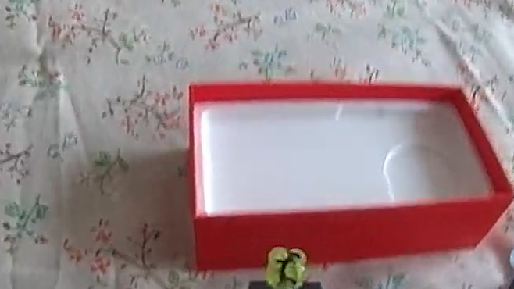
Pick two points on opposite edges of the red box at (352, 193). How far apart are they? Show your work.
Physical size ≈ 10.8 cm
Edges: (347, 83), (356, 259)
Size in the image = √((356 − 347)² + (259 − 83)²) = 176 px
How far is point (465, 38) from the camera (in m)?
0.42
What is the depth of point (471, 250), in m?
0.29
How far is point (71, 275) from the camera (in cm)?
24.0
